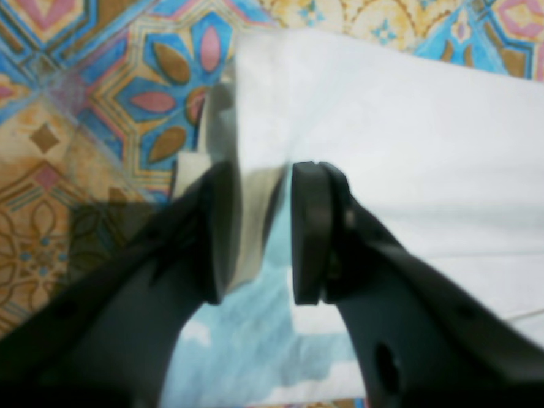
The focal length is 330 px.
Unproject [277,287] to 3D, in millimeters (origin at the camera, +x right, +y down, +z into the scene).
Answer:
(2, 35, 141)

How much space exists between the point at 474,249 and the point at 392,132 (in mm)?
74

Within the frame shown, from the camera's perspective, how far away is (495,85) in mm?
159

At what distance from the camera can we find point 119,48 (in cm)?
13.1

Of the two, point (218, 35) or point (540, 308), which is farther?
point (540, 308)

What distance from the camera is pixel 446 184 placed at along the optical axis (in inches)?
5.95

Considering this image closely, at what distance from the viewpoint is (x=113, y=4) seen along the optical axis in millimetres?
129

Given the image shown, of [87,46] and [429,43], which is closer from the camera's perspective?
[87,46]

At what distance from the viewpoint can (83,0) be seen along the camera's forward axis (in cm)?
12.7

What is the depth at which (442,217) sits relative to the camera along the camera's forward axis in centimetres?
15.5

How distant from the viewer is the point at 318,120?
0.139 meters

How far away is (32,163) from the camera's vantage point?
127mm

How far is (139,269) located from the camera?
71 millimetres

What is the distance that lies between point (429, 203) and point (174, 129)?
0.117 metres

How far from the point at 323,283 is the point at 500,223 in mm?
118

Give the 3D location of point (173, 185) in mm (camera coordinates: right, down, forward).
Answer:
(-41, -8, 139)

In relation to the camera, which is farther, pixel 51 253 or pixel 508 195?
pixel 508 195

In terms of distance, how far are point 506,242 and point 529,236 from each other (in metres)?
0.013

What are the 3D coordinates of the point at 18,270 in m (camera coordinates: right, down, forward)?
(-0.099, 0.026, 0.130)

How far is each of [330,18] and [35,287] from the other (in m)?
0.168

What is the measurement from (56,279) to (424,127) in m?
0.168
